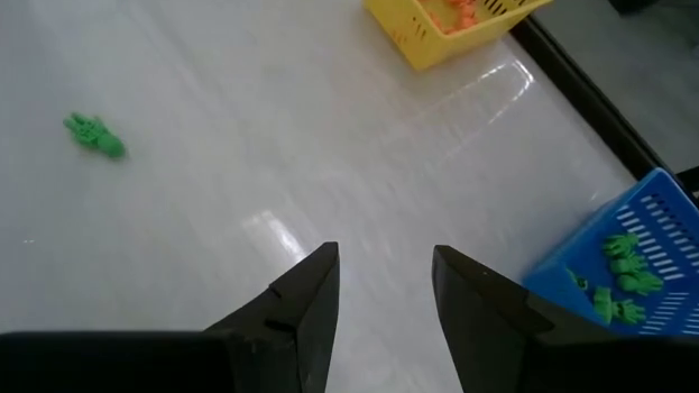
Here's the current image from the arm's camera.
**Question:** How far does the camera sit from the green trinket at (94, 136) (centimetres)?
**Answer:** 22.6cm

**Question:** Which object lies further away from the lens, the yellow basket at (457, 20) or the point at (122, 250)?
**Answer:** the yellow basket at (457, 20)

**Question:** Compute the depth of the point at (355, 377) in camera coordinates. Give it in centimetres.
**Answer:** 23.3cm

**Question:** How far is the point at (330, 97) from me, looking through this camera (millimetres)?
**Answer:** 299mm

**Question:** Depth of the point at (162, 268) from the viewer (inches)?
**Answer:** 8.7in

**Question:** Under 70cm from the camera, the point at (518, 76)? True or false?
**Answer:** true

